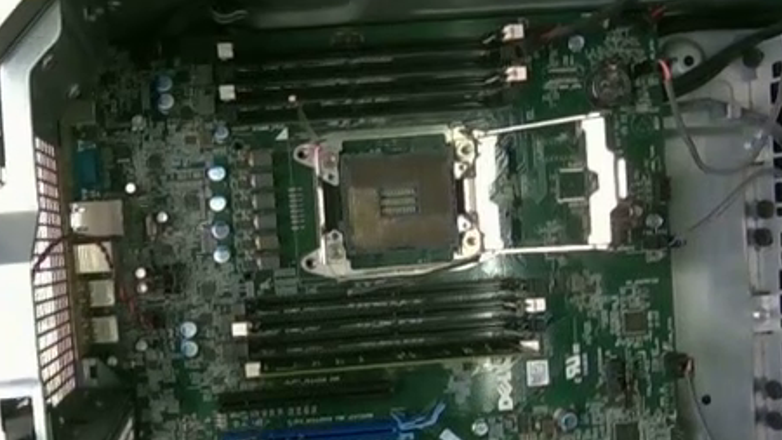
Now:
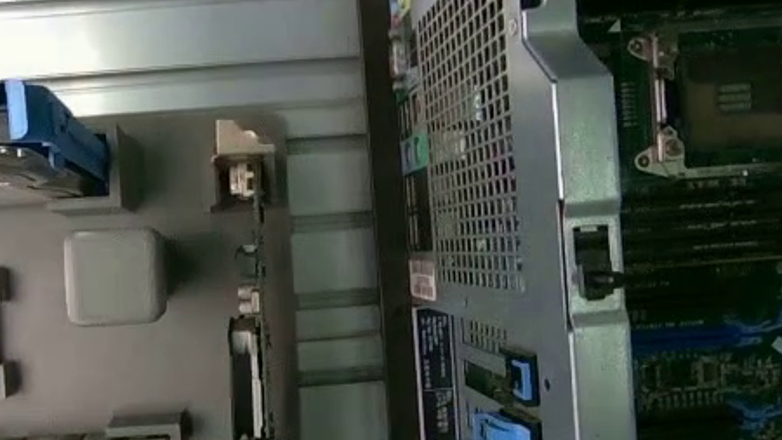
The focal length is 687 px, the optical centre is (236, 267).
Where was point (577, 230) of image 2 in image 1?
[4, 401]
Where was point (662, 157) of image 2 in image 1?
[326, 260]
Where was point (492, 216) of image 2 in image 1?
hidden
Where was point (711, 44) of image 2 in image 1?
[375, 150]
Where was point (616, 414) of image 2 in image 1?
out of view
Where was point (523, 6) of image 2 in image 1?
out of view
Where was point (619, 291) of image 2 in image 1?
out of view
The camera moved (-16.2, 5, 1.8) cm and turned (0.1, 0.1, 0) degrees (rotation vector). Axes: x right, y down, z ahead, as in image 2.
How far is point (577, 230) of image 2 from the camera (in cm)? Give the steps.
In image 1: (4, 401)
Lens distortion: small
Without the rotation = (4, 401) rotated by (-0.1, -0.1, 0) degrees = (3, 402)
Disparity in x = 3 - 577 = -574 px
Pixels from centre = 3 - 236 = -233 px
Depth = (focal length × move right - pixels from centre × move ahead) / disparity = (687 × (-16.2) - (-233) × 1.8) / (-574) = (-11129.4 - (-419.4)) / (-574) = -10710 / (-574) = 18.7 cm
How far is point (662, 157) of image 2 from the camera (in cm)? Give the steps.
In image 1: (326, 260)
Lens distortion: small
Without the rotation = (326, 260) rotated by (-0.1, -0.1, 0) degrees = (325, 261)
Disparity in x = 325 - 662 = -337 px
Pixels from centre = 325 - 236 = 89 px
Depth = (focal length × move right - pixels from centre × move ahead) / disparity = (687 × (-16.2) - 89 × 1.8) / (-337) = (-11129.4 - 160.2) / (-337) = -11289.6 / (-337) = 33.5 cm
